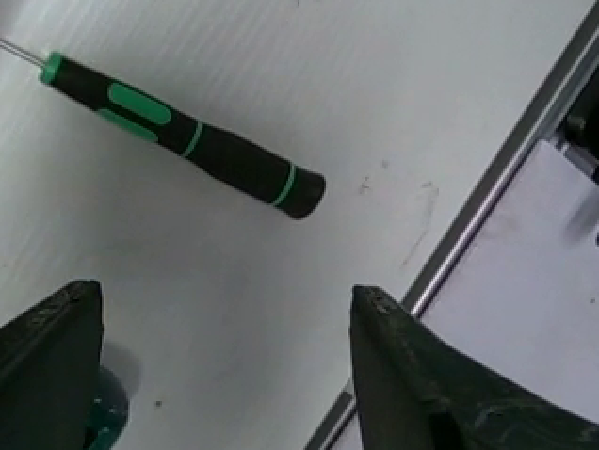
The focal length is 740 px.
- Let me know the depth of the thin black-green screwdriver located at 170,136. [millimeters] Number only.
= 229
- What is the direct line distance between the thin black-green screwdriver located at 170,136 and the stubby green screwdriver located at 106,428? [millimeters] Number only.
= 94
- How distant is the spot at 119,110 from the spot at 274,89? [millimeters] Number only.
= 55
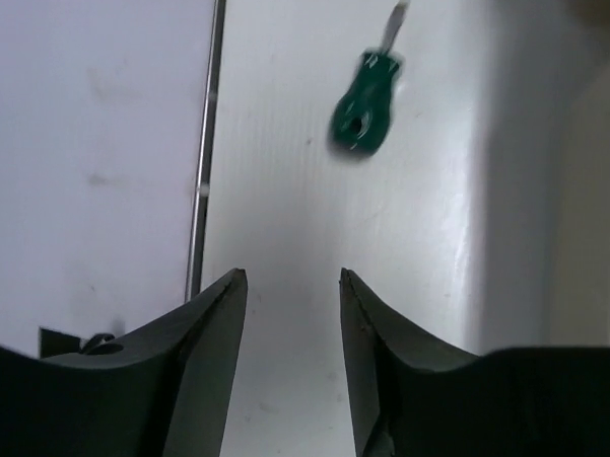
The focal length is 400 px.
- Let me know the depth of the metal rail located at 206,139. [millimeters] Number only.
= 274
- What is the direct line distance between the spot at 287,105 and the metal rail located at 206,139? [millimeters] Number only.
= 61
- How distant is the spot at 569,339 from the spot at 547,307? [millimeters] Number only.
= 21
